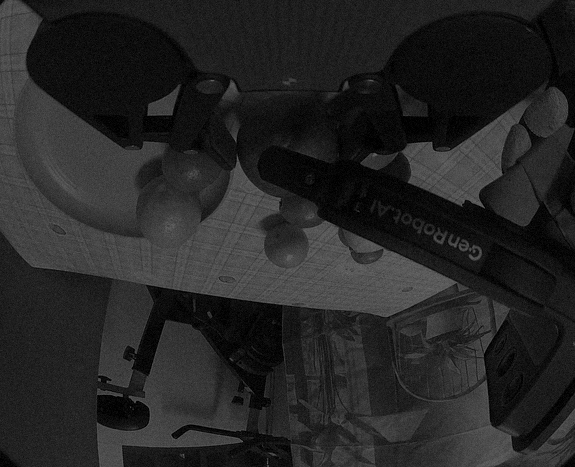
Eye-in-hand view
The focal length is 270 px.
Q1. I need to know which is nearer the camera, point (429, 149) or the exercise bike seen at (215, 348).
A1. Point (429, 149).

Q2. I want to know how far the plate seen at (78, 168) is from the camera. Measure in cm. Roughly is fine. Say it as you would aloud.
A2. Eighteen centimetres.

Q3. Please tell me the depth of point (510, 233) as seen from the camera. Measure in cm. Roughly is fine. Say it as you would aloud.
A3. Five centimetres.

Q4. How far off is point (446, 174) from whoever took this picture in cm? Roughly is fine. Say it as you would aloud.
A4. Twenty-three centimetres.

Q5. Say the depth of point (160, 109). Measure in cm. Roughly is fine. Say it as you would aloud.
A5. Fifteen centimetres.

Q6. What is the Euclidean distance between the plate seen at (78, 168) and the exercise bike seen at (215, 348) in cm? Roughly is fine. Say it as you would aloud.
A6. Ninety-seven centimetres.

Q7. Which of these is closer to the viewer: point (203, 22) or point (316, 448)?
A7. Point (203, 22).

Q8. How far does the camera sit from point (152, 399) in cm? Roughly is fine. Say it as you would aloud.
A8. Eighty-six centimetres.

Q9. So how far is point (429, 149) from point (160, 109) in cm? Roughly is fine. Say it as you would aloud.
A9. Twenty-one centimetres.

